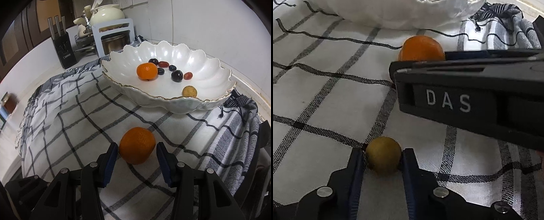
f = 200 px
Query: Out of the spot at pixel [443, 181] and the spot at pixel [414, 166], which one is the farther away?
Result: The spot at pixel [443, 181], I'd say.
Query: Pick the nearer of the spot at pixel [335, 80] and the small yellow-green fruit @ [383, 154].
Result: The small yellow-green fruit @ [383, 154] sits closer.
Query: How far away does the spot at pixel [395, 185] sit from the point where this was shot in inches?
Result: It's 4.8in away.
